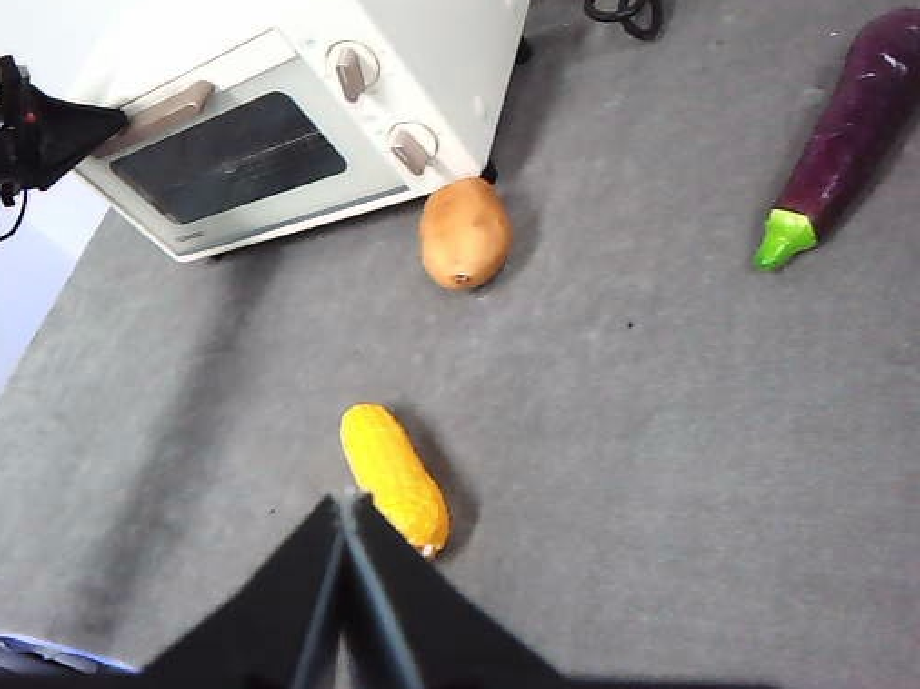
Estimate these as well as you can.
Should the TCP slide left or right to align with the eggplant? right
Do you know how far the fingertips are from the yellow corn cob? 36.9 centimetres
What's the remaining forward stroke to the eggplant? 33.8 centimetres
